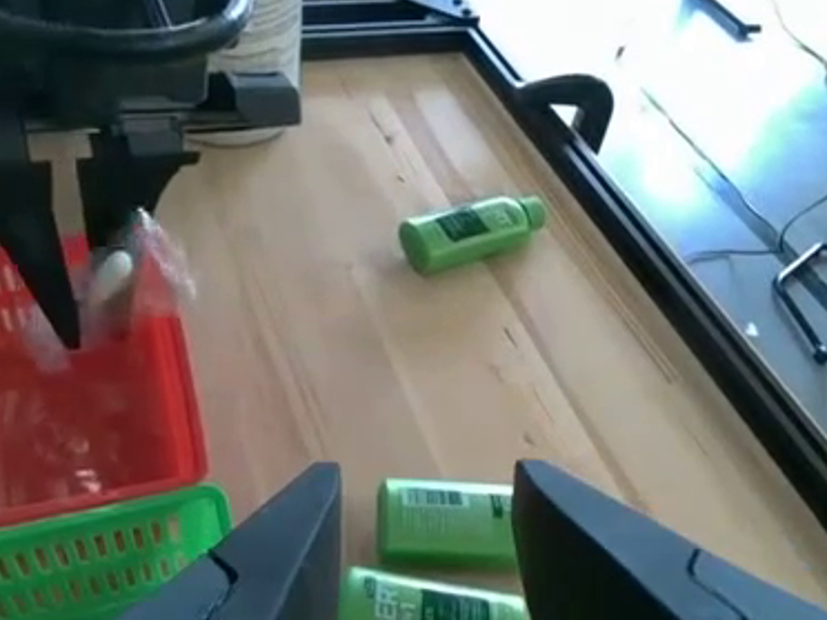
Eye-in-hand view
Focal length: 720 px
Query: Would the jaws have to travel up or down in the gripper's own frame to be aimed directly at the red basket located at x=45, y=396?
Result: down
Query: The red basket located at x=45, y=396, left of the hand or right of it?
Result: left
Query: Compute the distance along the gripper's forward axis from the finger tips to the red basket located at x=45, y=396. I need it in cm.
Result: approx. 23.6cm
